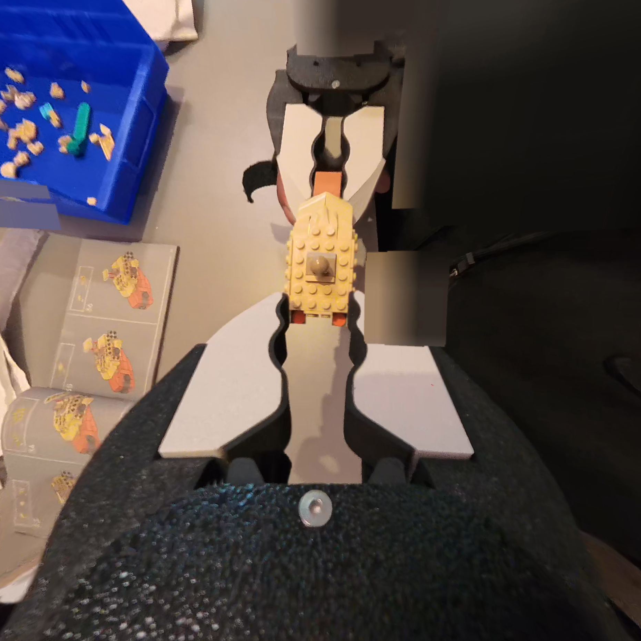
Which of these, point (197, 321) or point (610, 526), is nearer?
point (610, 526)

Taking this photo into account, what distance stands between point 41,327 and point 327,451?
37.2cm

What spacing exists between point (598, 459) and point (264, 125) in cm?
43.6

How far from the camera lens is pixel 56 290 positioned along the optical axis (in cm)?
34.2

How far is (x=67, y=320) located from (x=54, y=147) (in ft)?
0.772

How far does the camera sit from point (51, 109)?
0.367 metres

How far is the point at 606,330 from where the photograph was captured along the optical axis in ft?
0.503

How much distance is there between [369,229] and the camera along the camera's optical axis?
0.312 metres

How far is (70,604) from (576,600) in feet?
0.242

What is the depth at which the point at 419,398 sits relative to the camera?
75 millimetres

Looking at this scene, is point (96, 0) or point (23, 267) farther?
point (23, 267)

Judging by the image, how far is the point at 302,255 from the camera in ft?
0.495

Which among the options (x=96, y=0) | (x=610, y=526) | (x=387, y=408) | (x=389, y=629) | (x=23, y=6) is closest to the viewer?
(x=389, y=629)

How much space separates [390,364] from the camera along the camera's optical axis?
86 millimetres

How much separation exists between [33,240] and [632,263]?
0.563m

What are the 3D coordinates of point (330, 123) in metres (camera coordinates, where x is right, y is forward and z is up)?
(0.008, 0.210, 0.150)

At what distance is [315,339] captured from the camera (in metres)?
0.304

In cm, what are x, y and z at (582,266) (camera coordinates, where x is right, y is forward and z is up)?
(15.1, 16.1, 3.1)

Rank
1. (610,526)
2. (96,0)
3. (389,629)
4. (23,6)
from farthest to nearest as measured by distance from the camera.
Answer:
(23,6) > (96,0) > (610,526) > (389,629)

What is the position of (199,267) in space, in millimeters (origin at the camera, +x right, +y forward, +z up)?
(-142, 328, 63)

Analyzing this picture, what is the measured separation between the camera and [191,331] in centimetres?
31.9

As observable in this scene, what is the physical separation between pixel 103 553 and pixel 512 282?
0.234 m

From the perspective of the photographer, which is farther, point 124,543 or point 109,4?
point 109,4
